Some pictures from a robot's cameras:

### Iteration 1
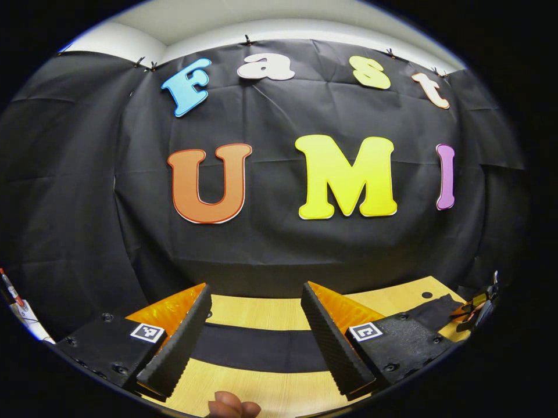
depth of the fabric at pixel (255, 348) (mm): 372

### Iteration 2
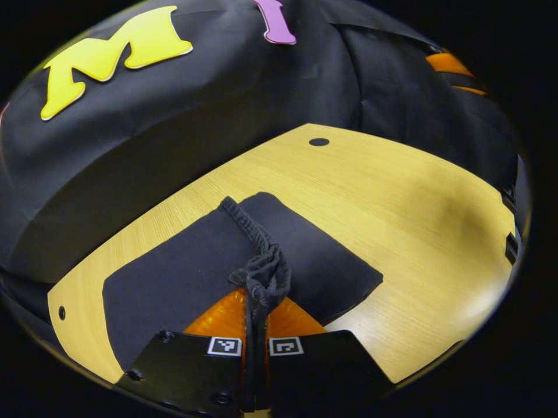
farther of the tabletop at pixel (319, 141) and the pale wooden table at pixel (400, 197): tabletop
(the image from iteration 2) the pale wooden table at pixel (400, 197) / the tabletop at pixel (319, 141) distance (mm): 279
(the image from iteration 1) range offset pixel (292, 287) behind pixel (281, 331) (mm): 160
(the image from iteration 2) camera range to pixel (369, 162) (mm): 361
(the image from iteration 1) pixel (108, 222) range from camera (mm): 536
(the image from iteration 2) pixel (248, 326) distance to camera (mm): 84
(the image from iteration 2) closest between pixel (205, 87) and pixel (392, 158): pixel (205, 87)
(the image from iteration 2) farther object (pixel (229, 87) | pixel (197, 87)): pixel (229, 87)
